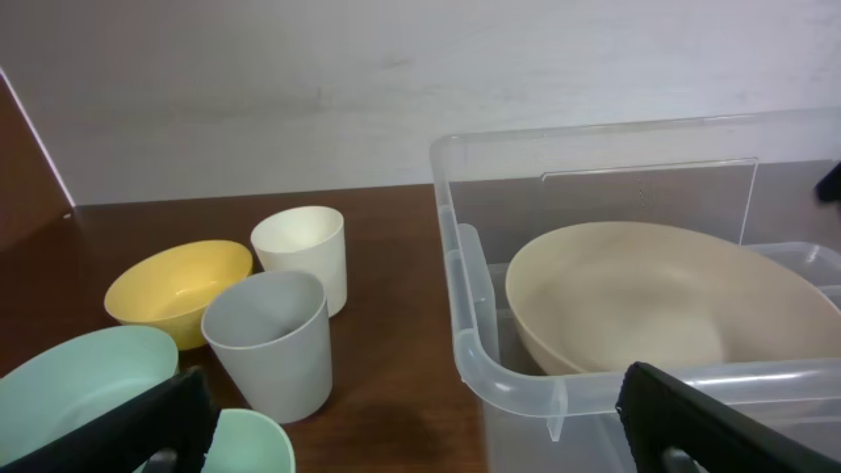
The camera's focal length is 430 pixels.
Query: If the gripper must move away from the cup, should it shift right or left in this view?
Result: right
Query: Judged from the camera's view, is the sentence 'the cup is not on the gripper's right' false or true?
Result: true
